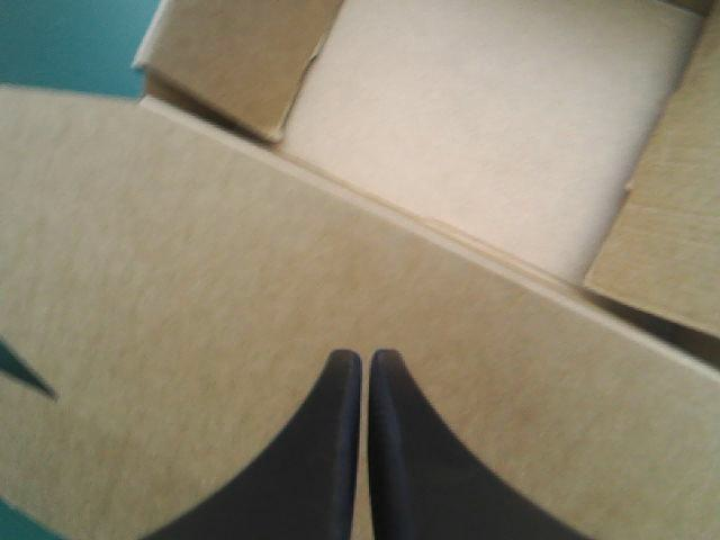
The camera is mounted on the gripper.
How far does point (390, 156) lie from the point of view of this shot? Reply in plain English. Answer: Close to 0.335 m.
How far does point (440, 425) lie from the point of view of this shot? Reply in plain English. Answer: Close to 0.088 m.
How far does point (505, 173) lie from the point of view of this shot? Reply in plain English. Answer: Close to 0.325 m.
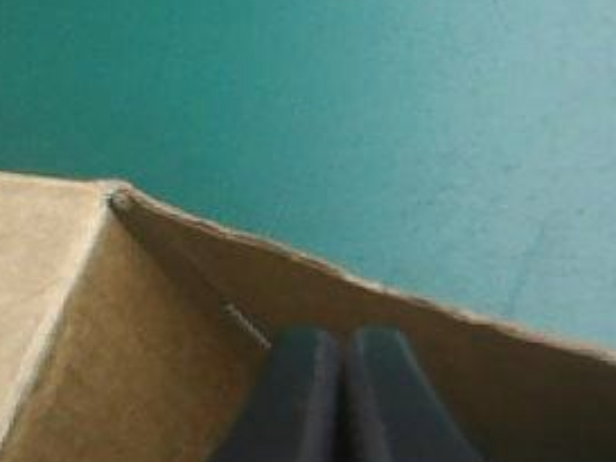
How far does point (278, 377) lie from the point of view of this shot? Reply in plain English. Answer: Close to 0.106 m.
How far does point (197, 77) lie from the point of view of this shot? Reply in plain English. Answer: Close to 0.391 m.
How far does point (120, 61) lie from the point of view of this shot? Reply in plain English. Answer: Close to 0.402 m.
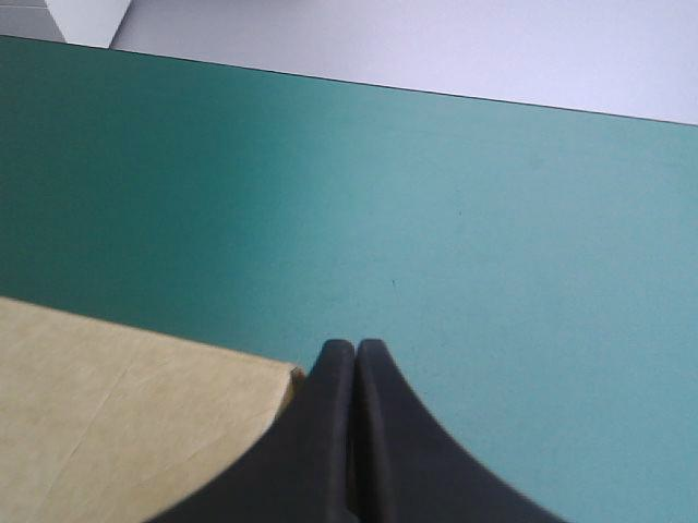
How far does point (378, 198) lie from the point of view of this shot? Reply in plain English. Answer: Close to 0.469 m.
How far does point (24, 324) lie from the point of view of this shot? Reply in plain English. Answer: Close to 0.212 m.
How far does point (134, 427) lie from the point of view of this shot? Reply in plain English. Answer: Close to 0.186 m.
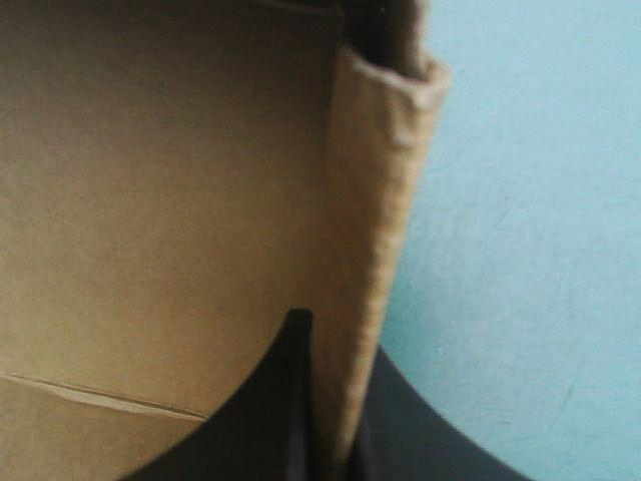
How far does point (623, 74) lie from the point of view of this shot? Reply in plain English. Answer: Close to 0.281 m.
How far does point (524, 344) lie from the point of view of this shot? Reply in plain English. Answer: Close to 0.267 m.
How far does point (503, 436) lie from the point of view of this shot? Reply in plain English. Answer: Close to 0.263 m.
